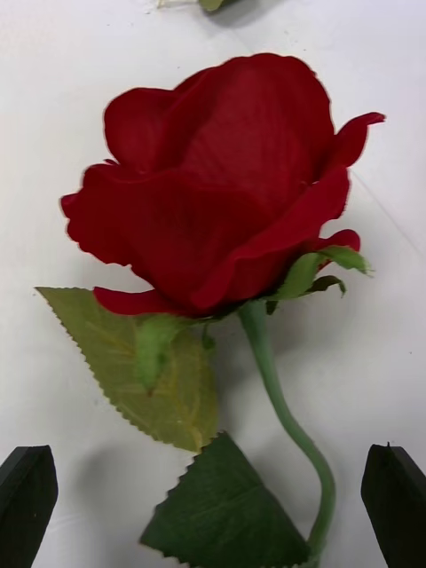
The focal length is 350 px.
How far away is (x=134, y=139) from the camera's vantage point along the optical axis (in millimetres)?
86

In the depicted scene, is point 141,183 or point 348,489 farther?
point 348,489

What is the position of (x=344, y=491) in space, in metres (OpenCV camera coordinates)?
(0.047, 0.074, 0.122)

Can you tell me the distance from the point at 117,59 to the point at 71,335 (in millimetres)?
140

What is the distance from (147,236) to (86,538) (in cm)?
10.5

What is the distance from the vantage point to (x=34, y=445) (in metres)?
0.123

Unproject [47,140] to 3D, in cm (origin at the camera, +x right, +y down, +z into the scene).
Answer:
(-7.5, -6.6, 15.8)

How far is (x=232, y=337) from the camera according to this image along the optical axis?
136mm

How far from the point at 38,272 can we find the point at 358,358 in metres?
0.132

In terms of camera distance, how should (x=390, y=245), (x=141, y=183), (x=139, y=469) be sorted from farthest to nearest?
(x=390, y=245) → (x=139, y=469) → (x=141, y=183)

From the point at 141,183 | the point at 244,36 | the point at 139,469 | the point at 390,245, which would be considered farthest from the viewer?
the point at 244,36

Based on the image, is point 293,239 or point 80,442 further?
point 80,442

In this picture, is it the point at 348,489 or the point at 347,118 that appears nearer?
the point at 348,489

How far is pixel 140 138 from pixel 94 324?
64 mm

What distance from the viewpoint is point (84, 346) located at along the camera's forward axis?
0.409 ft

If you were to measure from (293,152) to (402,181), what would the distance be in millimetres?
106

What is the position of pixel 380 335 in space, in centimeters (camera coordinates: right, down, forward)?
(6.8, 2.0, 13.9)

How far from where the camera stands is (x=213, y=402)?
0.402 ft

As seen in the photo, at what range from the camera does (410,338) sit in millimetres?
139

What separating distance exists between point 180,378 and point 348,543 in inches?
3.17

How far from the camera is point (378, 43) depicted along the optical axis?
184mm

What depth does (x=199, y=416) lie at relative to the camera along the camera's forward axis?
120mm

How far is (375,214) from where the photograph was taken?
0.154 meters
